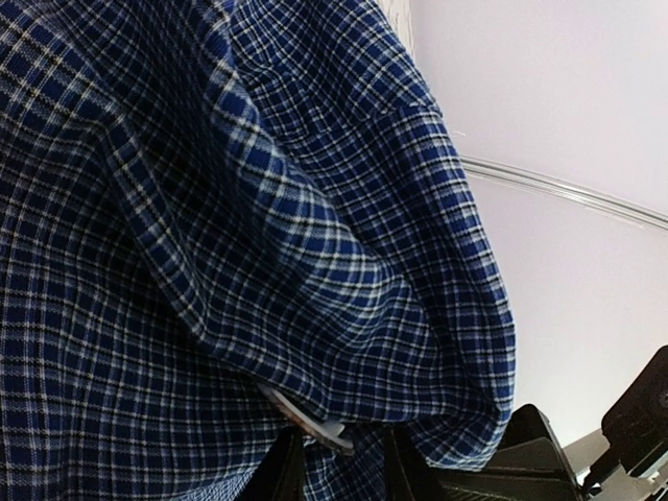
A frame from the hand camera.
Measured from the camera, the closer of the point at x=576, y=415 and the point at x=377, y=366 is the point at x=377, y=366.
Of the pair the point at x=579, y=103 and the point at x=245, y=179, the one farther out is the point at x=579, y=103.
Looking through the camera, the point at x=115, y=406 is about 0.071 metres away.
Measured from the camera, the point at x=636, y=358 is 0.609 metres away.
